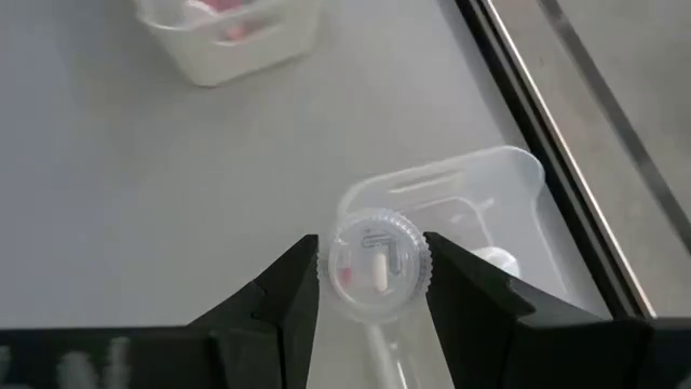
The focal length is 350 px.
How broad is the ribbed round cap? Tell me briefly.

28 millimeters, roughly.

